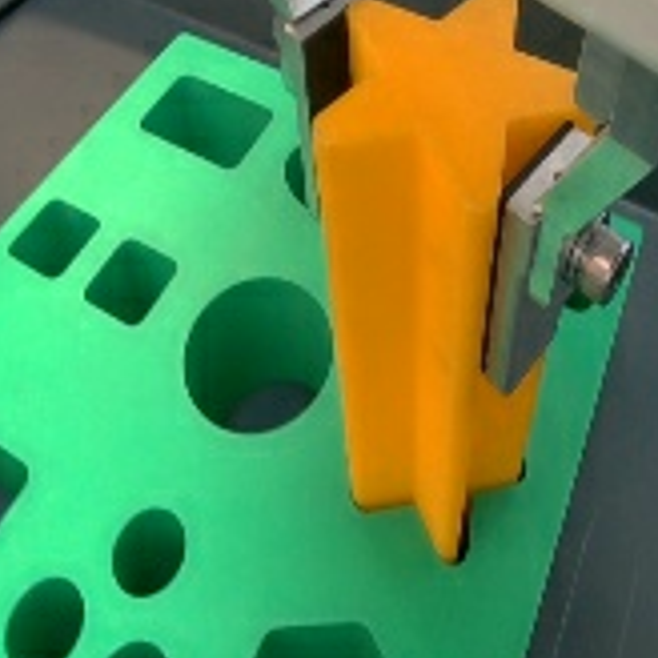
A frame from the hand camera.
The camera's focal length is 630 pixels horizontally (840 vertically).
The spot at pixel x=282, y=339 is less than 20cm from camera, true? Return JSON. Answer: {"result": false}
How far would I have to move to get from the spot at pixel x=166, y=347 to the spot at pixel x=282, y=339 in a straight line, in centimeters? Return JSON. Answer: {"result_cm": 5.0}
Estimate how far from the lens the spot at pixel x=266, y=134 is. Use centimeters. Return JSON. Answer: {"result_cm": 28.4}
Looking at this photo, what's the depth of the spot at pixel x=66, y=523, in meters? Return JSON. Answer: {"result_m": 0.199}
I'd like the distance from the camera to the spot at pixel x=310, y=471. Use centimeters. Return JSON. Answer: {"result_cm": 20.2}
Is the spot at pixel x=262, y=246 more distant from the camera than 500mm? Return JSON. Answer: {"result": false}
